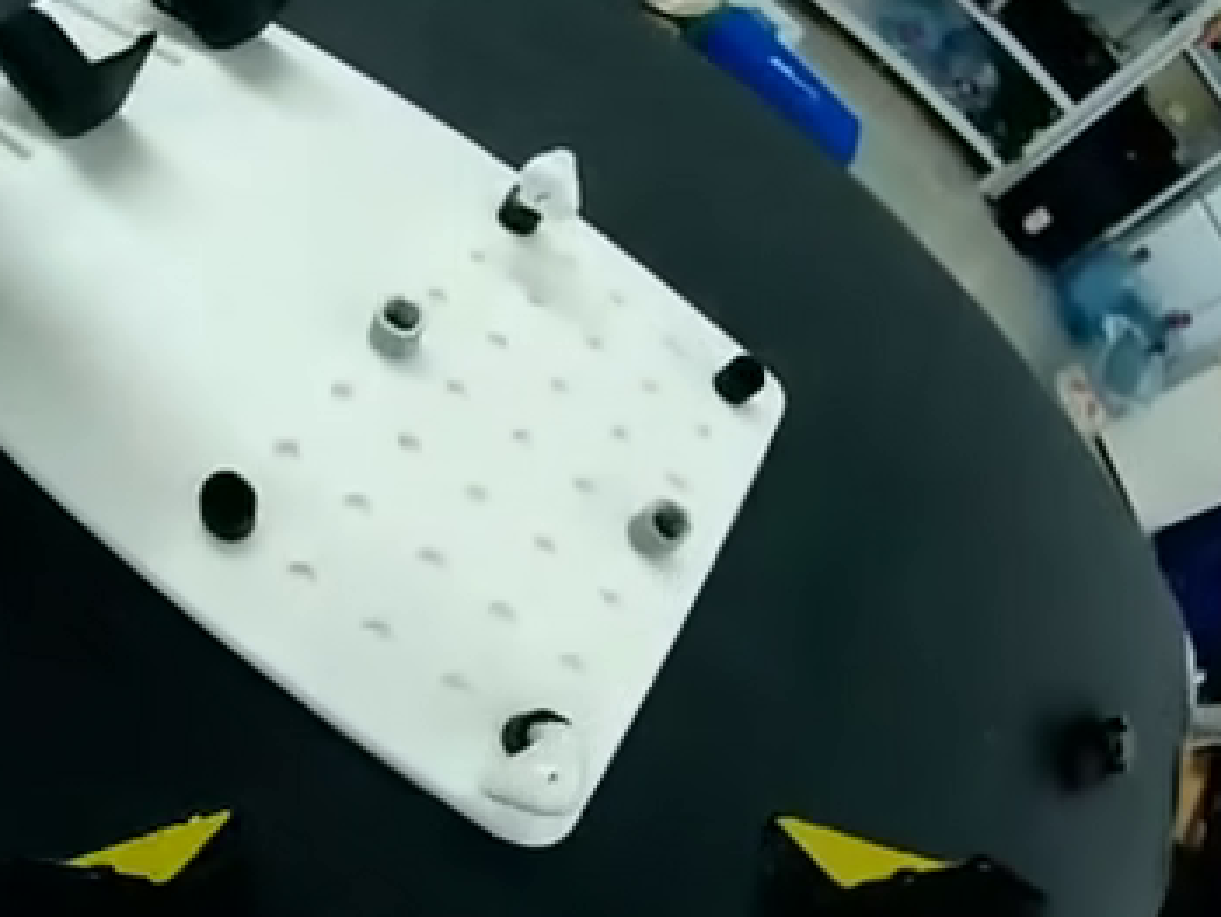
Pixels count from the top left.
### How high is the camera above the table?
0.158 meters

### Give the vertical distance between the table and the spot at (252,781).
0.000 meters

